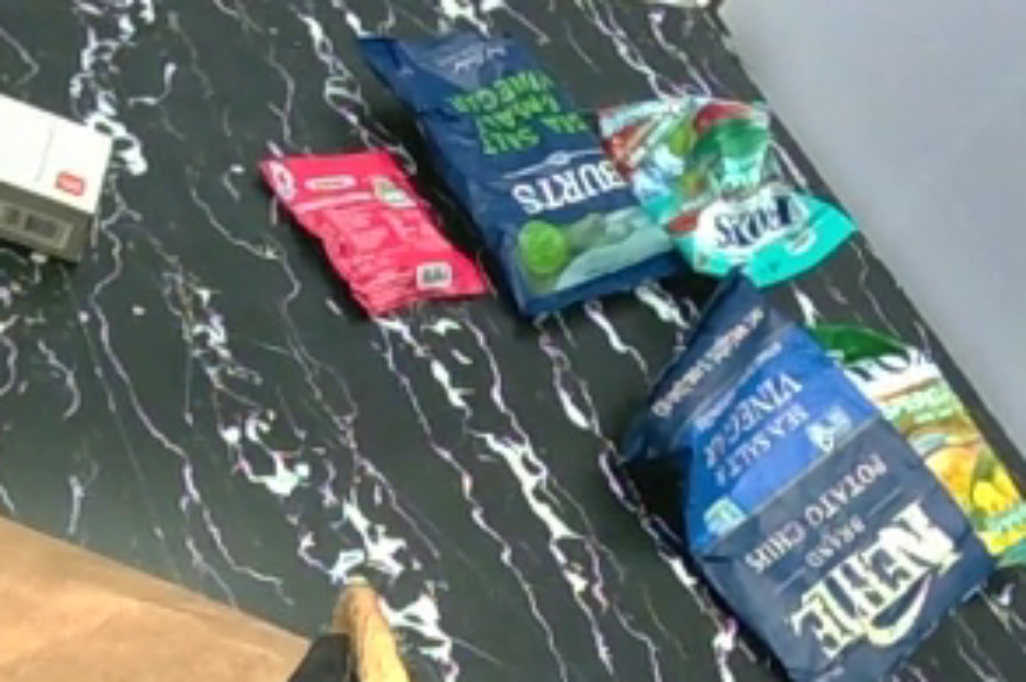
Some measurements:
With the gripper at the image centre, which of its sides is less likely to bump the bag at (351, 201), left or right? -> right
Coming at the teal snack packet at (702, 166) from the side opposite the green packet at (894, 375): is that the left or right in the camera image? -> left
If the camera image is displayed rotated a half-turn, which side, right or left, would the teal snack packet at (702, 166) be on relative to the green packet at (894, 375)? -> right
